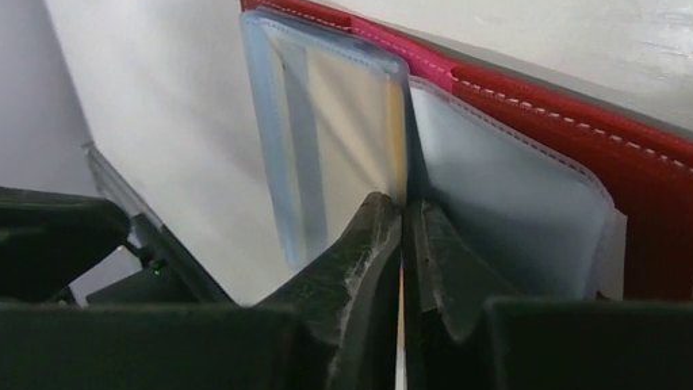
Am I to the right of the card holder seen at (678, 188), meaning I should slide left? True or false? false
